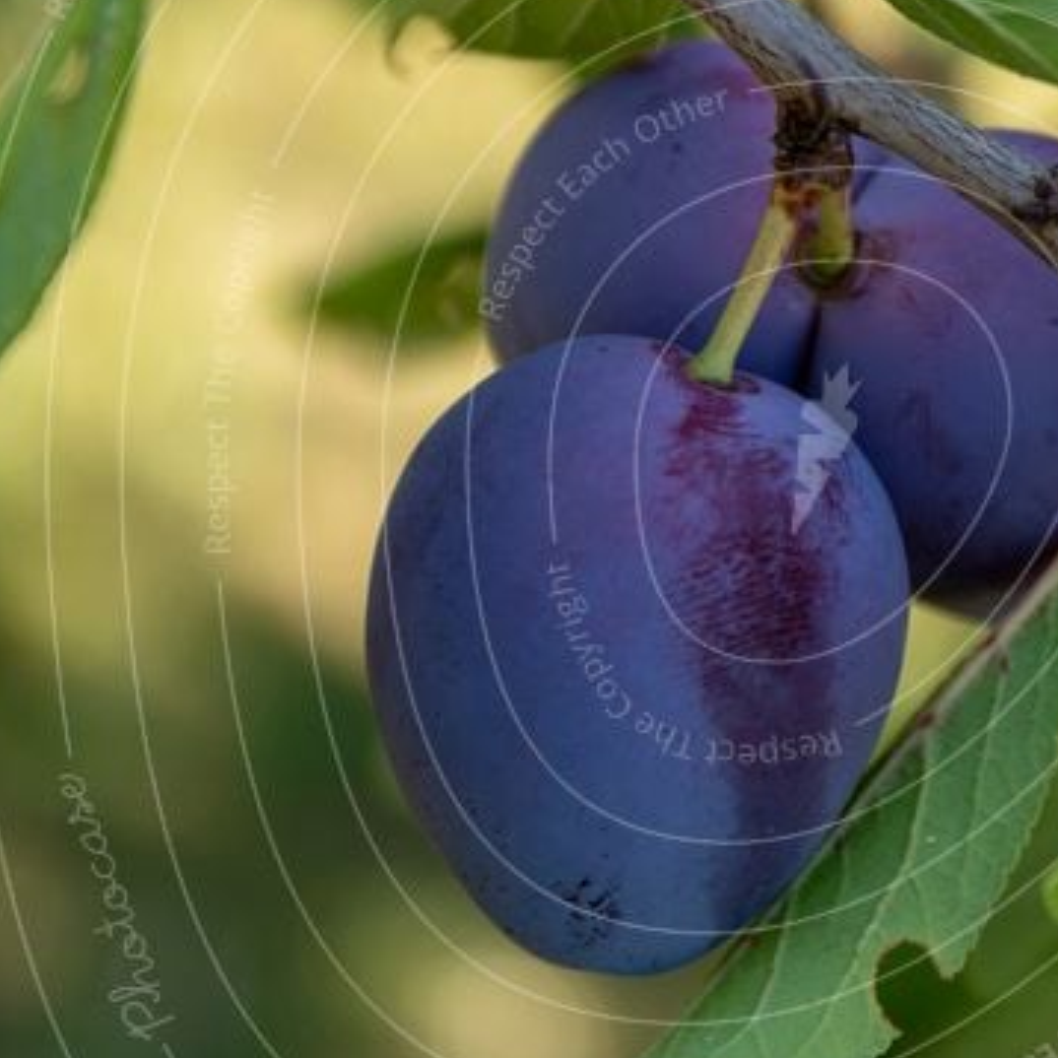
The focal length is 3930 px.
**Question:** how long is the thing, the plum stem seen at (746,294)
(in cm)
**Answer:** Maybe 1.5 cm.

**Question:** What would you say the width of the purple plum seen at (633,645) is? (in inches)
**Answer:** Approximately 1.5 in.

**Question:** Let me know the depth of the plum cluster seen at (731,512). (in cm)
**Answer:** Its depth is about 28.3 cm.

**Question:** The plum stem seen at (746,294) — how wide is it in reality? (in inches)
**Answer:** Just about 0.1 in.

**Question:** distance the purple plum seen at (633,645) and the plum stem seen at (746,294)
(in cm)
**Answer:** The distance is about 3.0 cm.

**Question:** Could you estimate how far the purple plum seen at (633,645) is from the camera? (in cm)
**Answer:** 28.1 cm.

